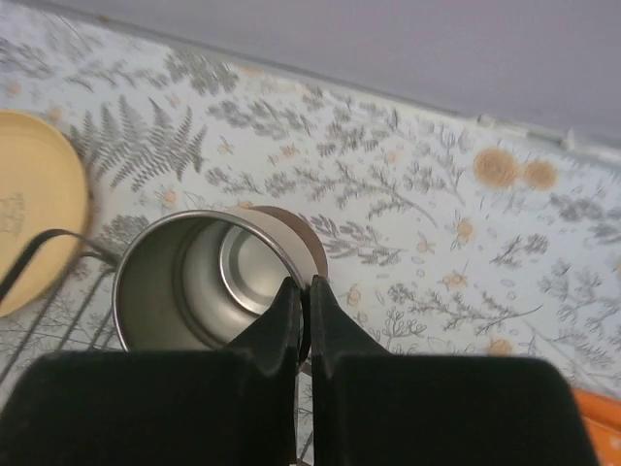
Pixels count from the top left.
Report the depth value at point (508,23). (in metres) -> Around 0.267 m
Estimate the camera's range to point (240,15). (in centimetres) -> Around 34.9 cm
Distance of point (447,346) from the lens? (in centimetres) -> Around 31.9 cm
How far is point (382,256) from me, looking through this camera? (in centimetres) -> Around 33.7 cm
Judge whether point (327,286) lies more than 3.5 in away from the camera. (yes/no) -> Yes
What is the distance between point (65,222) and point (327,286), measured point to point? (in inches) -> Around 12.6 in
